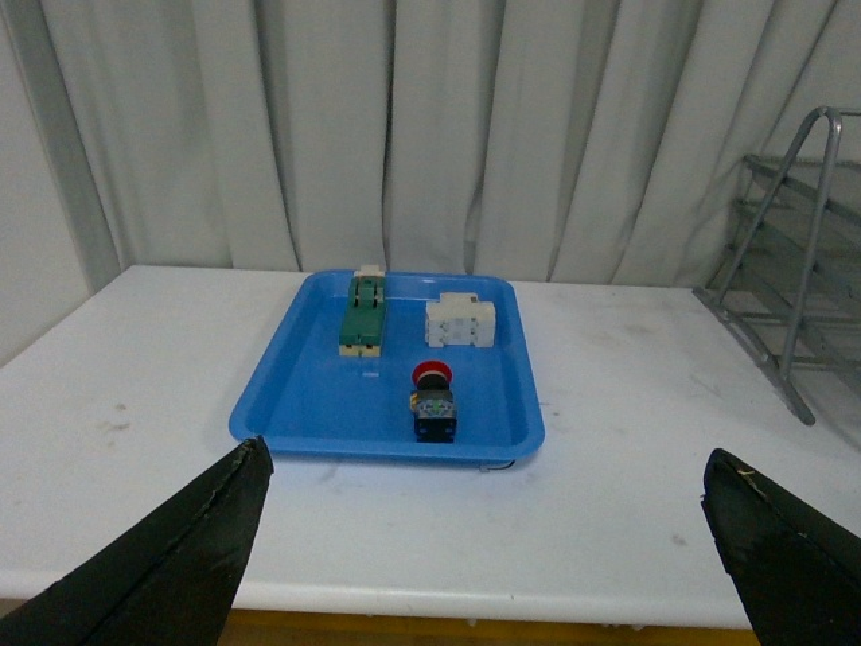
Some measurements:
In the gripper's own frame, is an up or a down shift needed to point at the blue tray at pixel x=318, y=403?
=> Go down.
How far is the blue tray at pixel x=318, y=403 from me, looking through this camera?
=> 51.5 centimetres from the camera.
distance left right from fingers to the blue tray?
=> Roughly 11.6 centimetres left for the blue tray.
